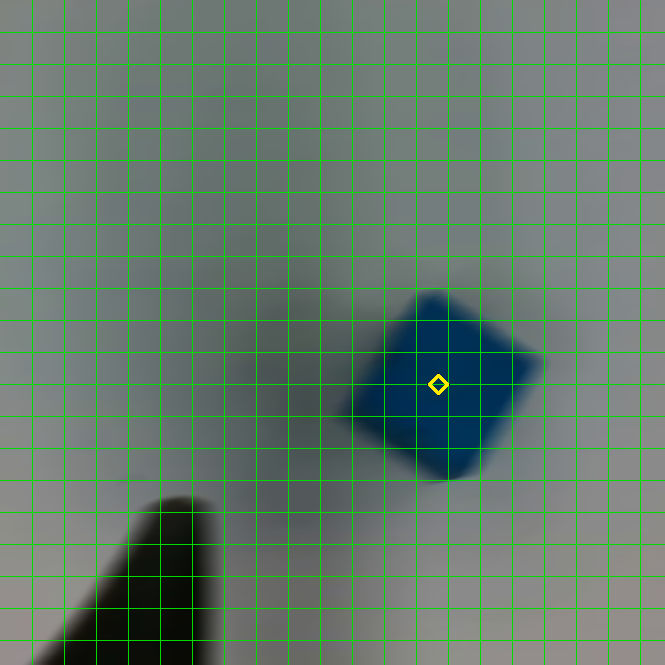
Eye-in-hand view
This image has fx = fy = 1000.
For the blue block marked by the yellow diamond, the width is 0.048 metres.
